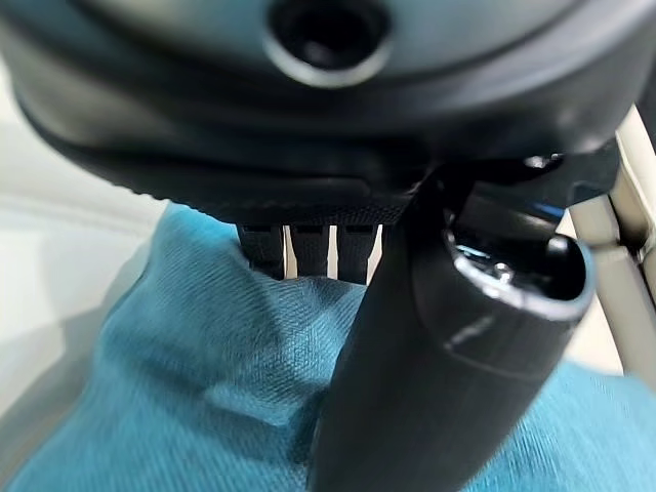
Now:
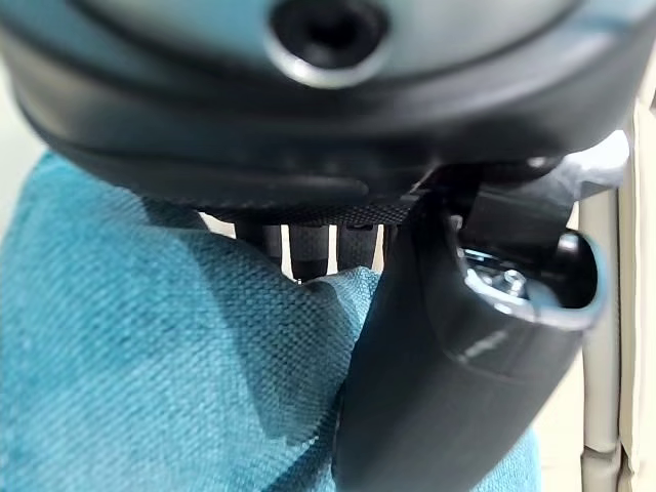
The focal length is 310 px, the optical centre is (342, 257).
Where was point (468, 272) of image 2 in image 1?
moved
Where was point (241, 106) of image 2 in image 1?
on the gripper
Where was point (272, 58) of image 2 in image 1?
moved
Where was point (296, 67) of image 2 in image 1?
moved
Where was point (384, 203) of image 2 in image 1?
on the gripper
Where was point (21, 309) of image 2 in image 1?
out of view
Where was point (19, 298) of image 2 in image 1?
out of view
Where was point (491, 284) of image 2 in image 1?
moved
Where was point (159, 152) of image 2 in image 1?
on the gripper
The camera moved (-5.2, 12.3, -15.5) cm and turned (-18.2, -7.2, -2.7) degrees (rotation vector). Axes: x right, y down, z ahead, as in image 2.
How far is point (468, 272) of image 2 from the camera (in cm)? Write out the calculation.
Same point in image 1: it moved, so can't triangulate
Depth ≈ 5.8 cm
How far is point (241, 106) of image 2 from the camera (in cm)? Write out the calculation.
Same point in image 1: it moves with the camera, so can't triangulate
Depth ≈ 4.9 cm
